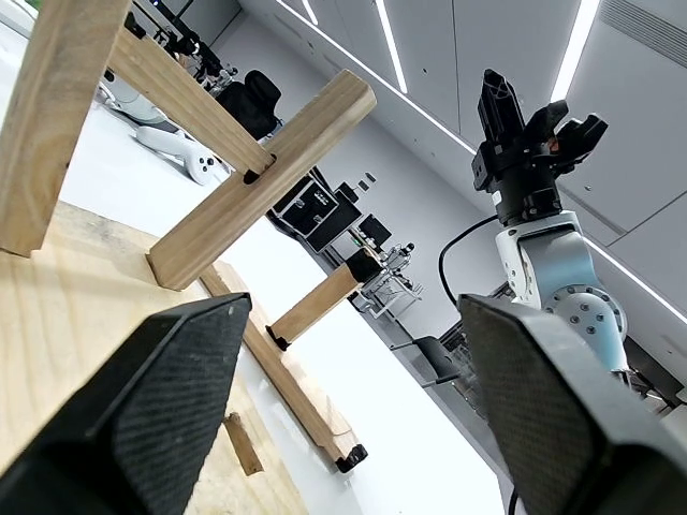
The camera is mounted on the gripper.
* **range to the point at (242, 452) (cm):** 17.8
* **camera depth of the point at (388, 482) (cm):** 30.7
* **extra camera distance the point at (28, 21) compared to the point at (225, 270) (cm):** 11.4
